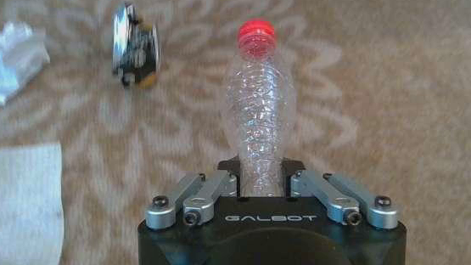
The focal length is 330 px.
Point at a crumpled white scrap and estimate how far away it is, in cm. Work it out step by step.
Location: (8, 59)
Edge pixels: (12, 22), (12, 95)
Span in the image = 95 − 22 = 73 px
Real span ≈ 6.3 cm
Depth = focal length × real span ÷ span in the image = 330 × 6.3 ÷ 73 = 28.5 cm
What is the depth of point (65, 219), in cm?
23.0
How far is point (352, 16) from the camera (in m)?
0.403
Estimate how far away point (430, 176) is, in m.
0.283
